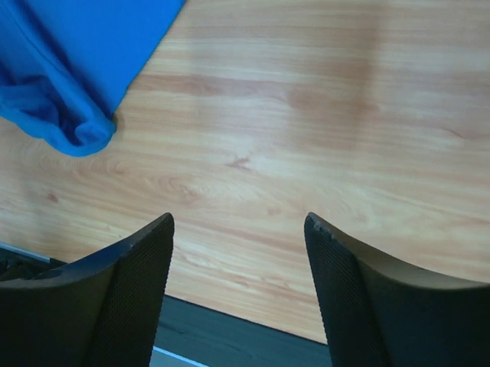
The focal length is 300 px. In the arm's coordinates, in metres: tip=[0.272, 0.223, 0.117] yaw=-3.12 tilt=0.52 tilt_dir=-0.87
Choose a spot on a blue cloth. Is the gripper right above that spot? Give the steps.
Blue cloth: at (72, 53)
Going straight down, the gripper lands at: (285, 152)
Offset right in the image ≈ -0.195 m
Offset up in the image ≈ 0.070 m
Image right, in the arm's axes = (cos(yaw), sin(yaw)) = (cos(-3.12), sin(-3.12)) = (-1.000, -0.022)
Image up, in the arm's axes = (-sin(yaw), cos(yaw)) = (0.022, -1.000)
Move = offset right × image right + offset up × image up = -0.195 × (-1.000, -0.022) + 0.070 × (0.022, -1.000) = (0.197, -0.066) m
Target = tip + move = (0.272, 0.223) + (0.197, -0.066) = (0.469, 0.157) m
Distance to move = √(0.197² + (-0.066)²) = 0.208 m
Lined up (within 0.02 m)? 0.208 ≥ 0.02, so no
